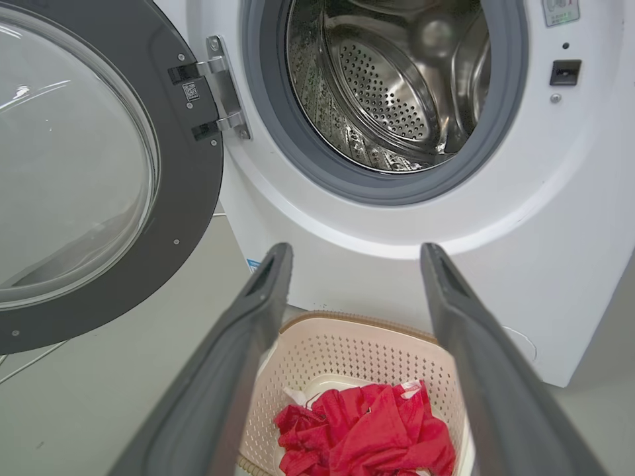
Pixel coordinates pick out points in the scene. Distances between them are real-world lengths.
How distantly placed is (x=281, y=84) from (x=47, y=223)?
0.34m

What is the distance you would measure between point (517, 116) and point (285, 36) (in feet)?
1.06

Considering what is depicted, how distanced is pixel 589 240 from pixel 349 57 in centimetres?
62.7

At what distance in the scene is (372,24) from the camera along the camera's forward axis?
26.39 inches

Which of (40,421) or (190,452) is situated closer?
(190,452)

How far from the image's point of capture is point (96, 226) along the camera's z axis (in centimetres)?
41.6

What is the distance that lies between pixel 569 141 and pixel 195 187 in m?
0.46

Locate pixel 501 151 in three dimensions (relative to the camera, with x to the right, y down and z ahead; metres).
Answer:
(0.199, -0.095, 0.337)

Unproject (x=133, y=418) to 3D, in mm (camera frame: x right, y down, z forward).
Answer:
(-335, 331, 622)

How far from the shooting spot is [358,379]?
0.57m

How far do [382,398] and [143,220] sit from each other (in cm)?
41.7

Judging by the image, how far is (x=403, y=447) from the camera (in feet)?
1.30

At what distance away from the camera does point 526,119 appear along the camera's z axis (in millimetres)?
306

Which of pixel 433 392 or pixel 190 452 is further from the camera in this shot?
pixel 433 392

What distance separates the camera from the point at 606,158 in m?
0.27

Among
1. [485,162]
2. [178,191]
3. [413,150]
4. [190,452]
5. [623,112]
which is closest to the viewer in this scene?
[190,452]

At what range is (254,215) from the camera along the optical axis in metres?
0.59

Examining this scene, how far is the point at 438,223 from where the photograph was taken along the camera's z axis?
428 mm

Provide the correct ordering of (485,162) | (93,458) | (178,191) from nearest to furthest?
(485,162)
(178,191)
(93,458)

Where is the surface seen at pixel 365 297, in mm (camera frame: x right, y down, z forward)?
(84, 104, 573)

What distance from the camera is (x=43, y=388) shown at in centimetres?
73.1

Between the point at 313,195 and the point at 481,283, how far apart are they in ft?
0.91

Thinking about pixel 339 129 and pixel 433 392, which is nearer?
pixel 433 392
